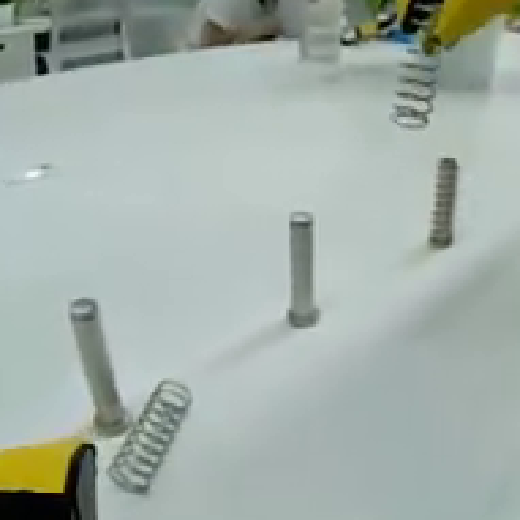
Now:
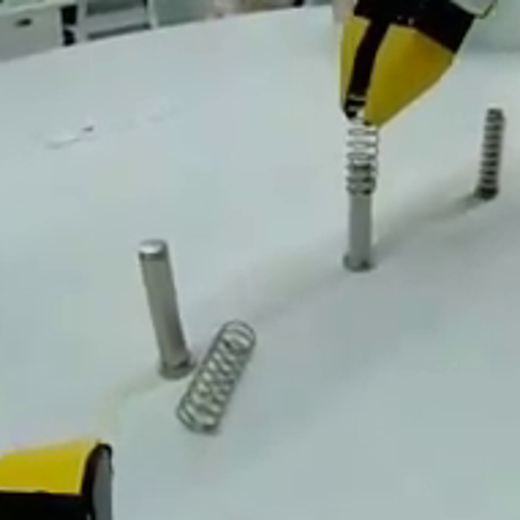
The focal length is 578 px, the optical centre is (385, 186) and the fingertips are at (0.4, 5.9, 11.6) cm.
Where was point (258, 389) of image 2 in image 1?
[195, 448]
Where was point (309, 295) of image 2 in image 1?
[252, 350]
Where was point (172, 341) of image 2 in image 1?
[107, 399]
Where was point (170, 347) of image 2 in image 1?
[105, 404]
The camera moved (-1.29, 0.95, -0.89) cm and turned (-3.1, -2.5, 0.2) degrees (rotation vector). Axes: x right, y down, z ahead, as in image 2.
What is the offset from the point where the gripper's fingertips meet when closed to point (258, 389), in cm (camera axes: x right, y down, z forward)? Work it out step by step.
Same point in image 1: (195, 448)
Lens distortion: too large to triangulate
Depth: about 21.2 cm
Right of the camera: about -5.0 cm
Down from the camera: about 7.9 cm
From the fingertips = (right, down, depth) - fingertips = (-5.0, 7.9, 21.2) - (0.4, 5.9, 11.6) = (-5.4, 2.0, 9.6) cm
Between the fingers? no
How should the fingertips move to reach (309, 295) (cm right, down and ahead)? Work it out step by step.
Same point in image 1: (252, 350)
Lens distortion: too large to triangulate
Depth: about 27.4 cm
Right of the camera: about -3.7 cm
Down from the camera: about 5.3 cm
From the fingertips = (right, down, depth) - fingertips = (-3.7, 5.3, 27.4) - (0.4, 5.9, 11.6) = (-4.1, -0.6, 15.8) cm
Between the fingers? no
